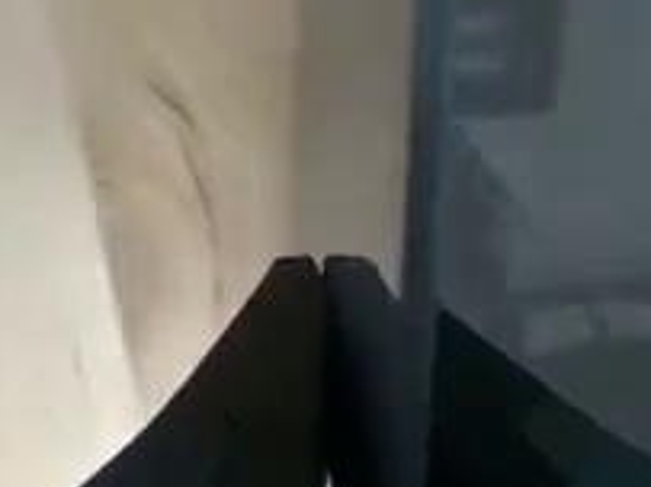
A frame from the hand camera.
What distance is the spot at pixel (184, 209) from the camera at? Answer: about 139 mm
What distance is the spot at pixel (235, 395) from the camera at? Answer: about 75 mm
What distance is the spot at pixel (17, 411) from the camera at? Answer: about 146 mm
